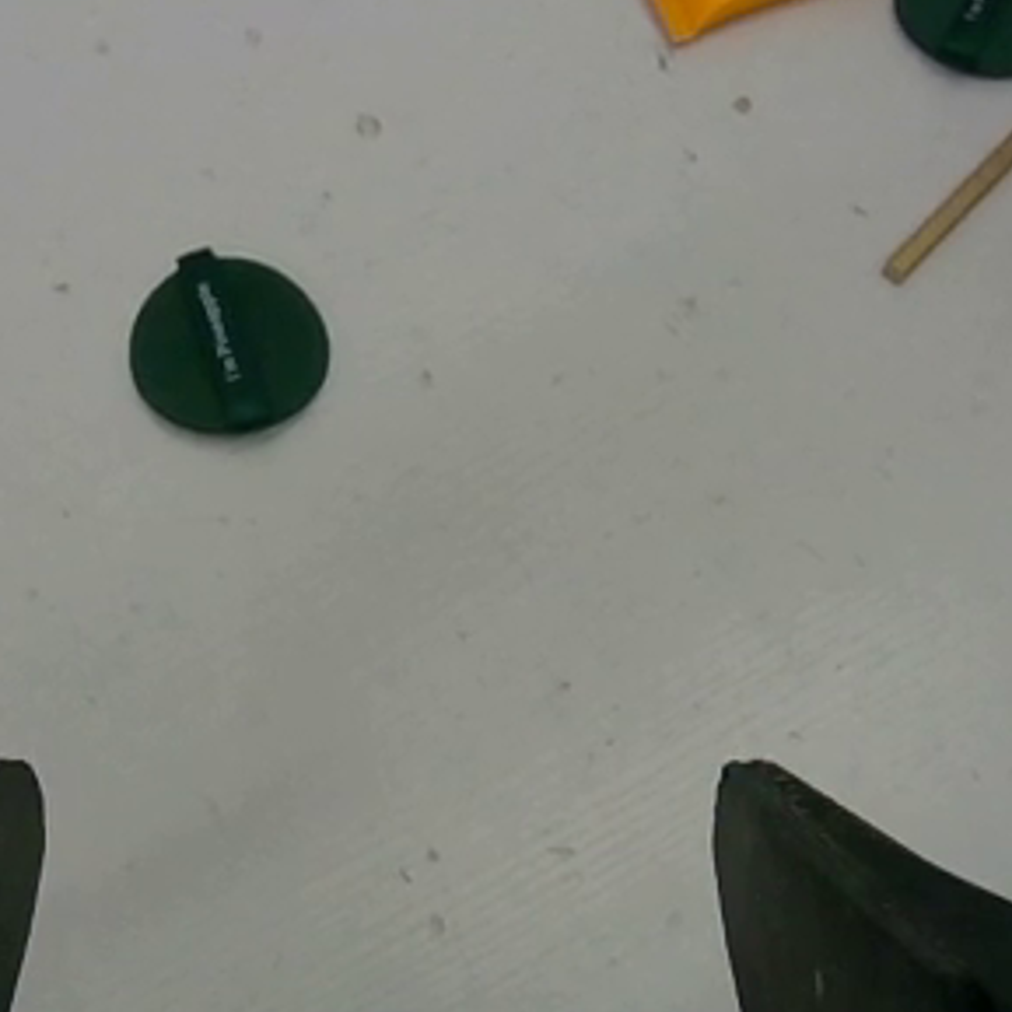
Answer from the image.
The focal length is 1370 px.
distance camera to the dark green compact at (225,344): 35.0 cm
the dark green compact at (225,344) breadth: 5.1 cm
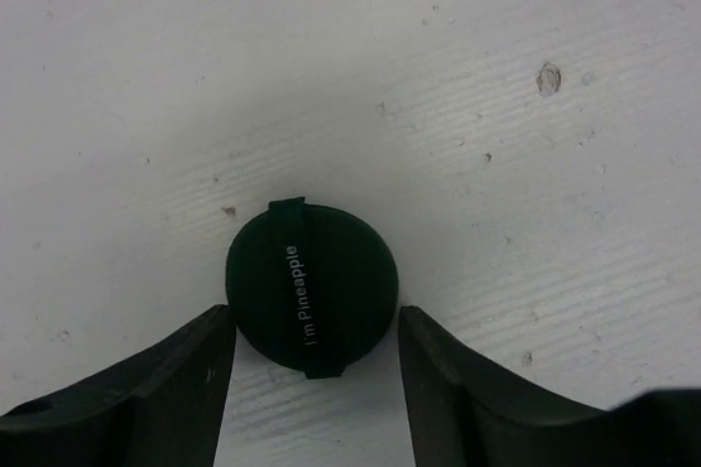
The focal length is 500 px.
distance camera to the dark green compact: 13.9 cm
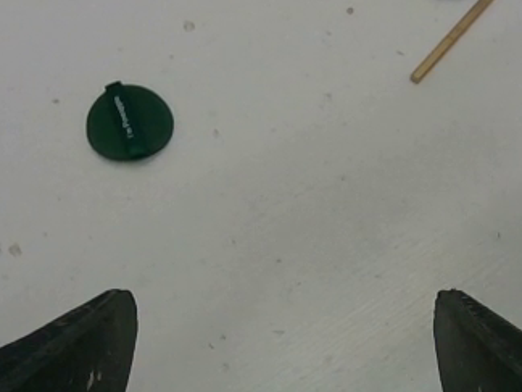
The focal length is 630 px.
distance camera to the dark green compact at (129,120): 37.3 cm
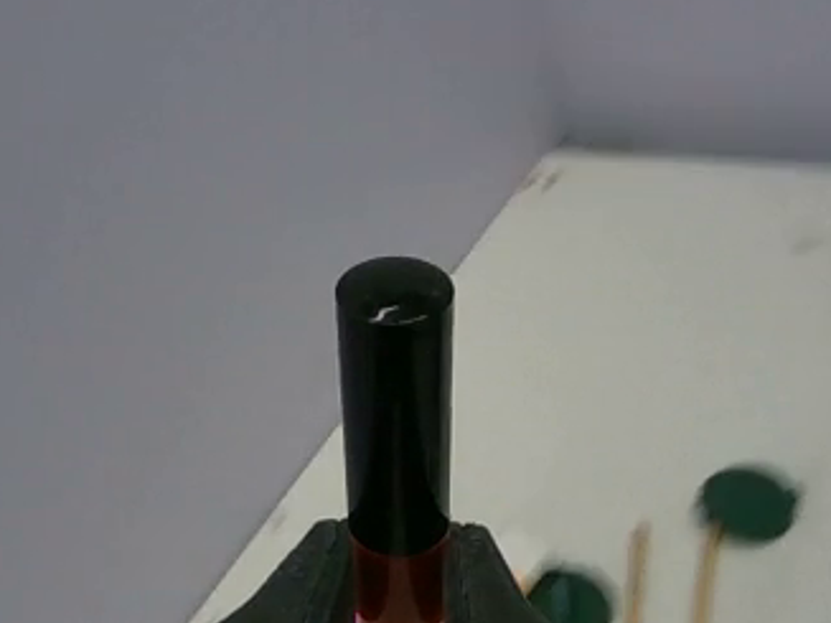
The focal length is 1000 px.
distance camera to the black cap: 10.9 cm
